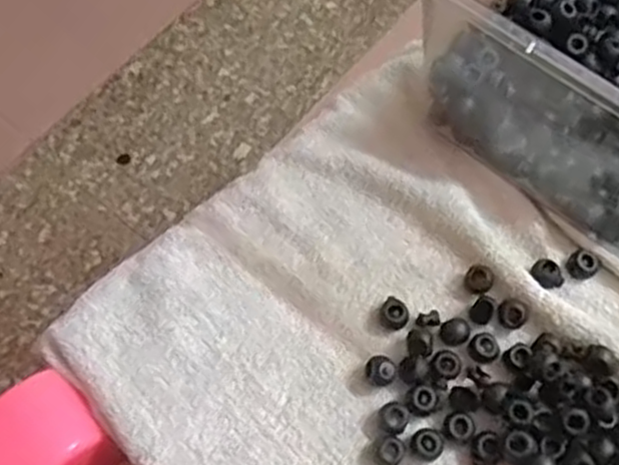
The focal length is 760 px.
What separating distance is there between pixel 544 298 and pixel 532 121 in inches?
3.93

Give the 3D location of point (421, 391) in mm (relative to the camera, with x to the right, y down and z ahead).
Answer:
(55, 78, 379)

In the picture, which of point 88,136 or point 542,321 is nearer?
point 542,321

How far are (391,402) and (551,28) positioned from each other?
9.32 inches

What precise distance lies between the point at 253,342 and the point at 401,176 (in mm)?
123

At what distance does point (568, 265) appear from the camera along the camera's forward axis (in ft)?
1.348

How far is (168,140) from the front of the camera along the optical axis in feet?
3.338

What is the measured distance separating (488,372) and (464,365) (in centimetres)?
1.4

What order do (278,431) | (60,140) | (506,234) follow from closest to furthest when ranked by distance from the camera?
1. (278,431)
2. (506,234)
3. (60,140)

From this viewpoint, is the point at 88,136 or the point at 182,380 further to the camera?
the point at 88,136

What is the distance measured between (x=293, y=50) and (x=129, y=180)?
30.4cm

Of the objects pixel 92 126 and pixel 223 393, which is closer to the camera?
pixel 223 393

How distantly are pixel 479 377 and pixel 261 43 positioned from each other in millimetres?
804

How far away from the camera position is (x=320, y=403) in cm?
38.7

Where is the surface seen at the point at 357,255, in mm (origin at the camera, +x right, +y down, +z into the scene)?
(26, 12, 419)

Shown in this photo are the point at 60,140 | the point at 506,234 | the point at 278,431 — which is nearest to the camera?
the point at 278,431

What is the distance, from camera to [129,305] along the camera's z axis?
0.404m

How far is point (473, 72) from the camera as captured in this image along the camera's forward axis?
0.399m

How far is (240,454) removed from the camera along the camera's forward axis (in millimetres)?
376

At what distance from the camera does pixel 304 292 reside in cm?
41.0

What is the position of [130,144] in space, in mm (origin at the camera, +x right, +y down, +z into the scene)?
(-237, -117, 1012)

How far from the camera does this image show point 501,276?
1.322ft

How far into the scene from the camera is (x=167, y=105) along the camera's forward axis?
104.4cm
